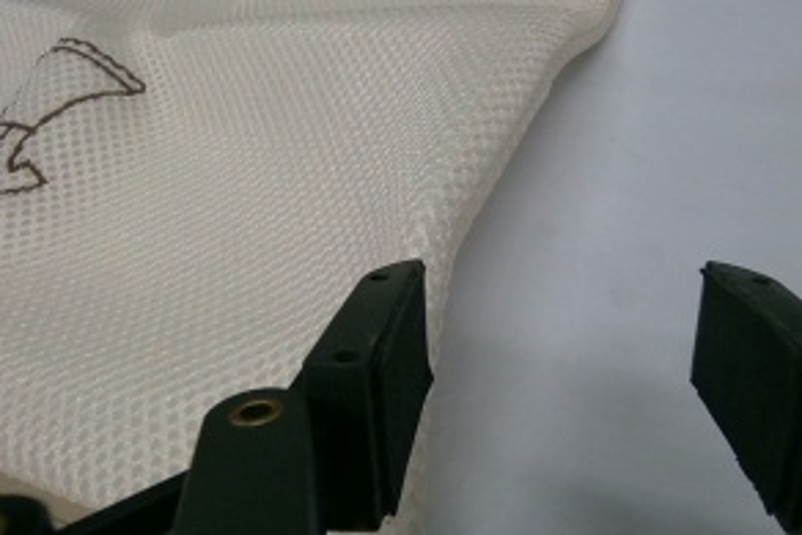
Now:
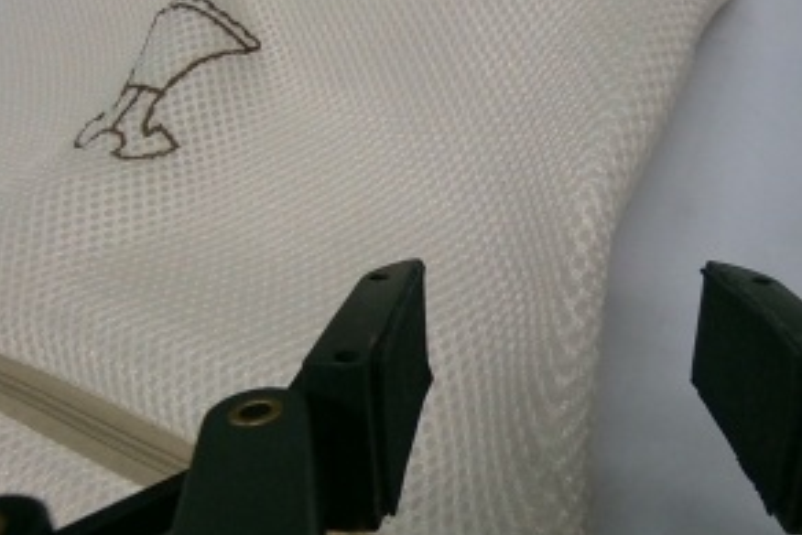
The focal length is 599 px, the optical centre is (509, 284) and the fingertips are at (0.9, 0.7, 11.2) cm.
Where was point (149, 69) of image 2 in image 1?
[22, 108]
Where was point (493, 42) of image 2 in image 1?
[363, 79]
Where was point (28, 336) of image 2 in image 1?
out of view
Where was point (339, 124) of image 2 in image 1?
[216, 160]
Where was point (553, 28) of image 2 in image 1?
[416, 64]
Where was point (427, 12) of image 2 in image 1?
[304, 54]
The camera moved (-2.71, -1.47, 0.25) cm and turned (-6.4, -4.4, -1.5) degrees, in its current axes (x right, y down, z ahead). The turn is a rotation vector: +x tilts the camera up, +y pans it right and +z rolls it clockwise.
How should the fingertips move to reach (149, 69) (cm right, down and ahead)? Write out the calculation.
Match in image 1: (22, 108)
Lens distortion: small
Corrected for the turn = (22, 108) rotated by (6.4, 4.4, 1.5) degrees = (82, 33)
Parallax in x = 82 - 149 = -67 px
Pixels from centre = 82 - 509 = -427 px
Depth = (focal length · move right - pixels from centre · move ahead) / parallax = (599 · (-2.71) - (-427) · 0.25) / (-67) = (-1623.29 - (-106.75)) / (-67) = -1516.54 / (-67) = 22.6 cm
Right of the camera ≈ -13.8 cm
Down from the camera ≈ -8.2 cm
Offset = (right, down, depth) - fingertips = (-13.8, -8.2, 22.6) - (0.9, 0.7, 11.2) = (-14.7, -8.9, 11.4) cm
Between the fingers? no
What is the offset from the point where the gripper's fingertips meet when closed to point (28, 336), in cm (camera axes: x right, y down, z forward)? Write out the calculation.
Match in image 1: out of view, so can't triangulate
Estimated depth ≈ 17.6 cm
Right of the camera ≈ -14.3 cm
Down from the camera ≈ 1.5 cm
Offset = (right, down, depth) - fingertips = (-14.3, 1.5, 17.6) - (0.9, 0.7, 11.2) = (-15.2, 0.8, 6.4) cm
Between the fingers? no
